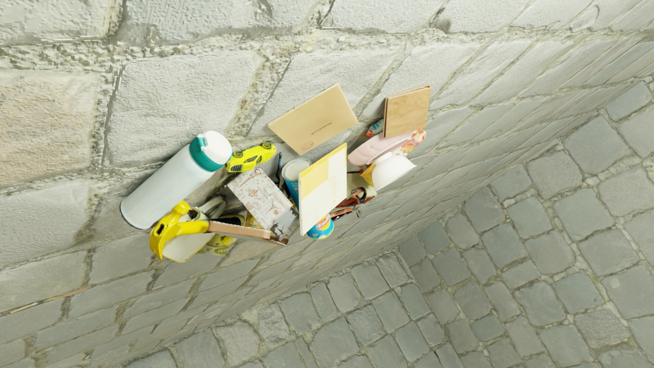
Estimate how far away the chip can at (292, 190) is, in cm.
108.9
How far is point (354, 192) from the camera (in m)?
1.291
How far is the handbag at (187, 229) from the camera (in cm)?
105.0
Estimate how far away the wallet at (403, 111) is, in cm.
102.1
